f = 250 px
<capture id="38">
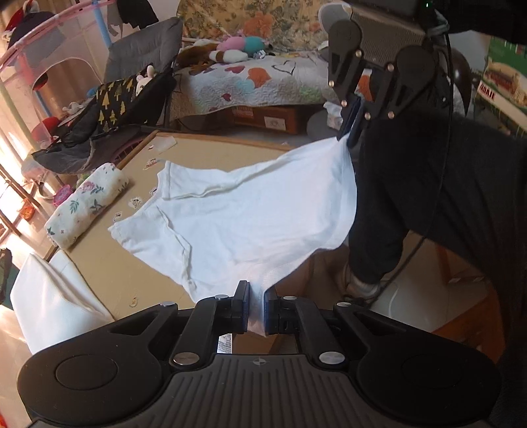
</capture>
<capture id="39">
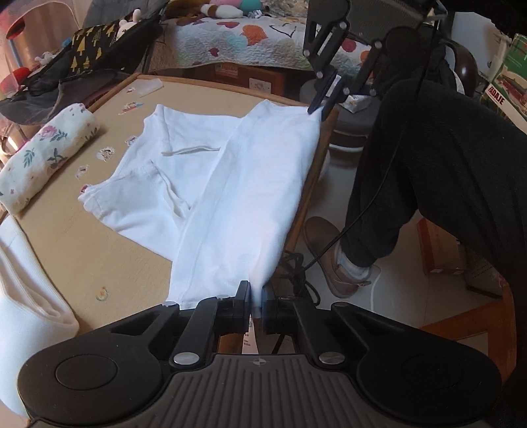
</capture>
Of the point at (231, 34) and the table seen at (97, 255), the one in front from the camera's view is the table seen at (97, 255).
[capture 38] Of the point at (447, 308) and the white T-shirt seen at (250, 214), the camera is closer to the white T-shirt seen at (250, 214).
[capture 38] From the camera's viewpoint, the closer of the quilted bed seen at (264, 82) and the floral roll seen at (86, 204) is the floral roll.
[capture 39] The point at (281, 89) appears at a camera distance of one thousand twenty millimetres.
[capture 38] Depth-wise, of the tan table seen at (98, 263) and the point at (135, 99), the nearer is the tan table seen at (98, 263).
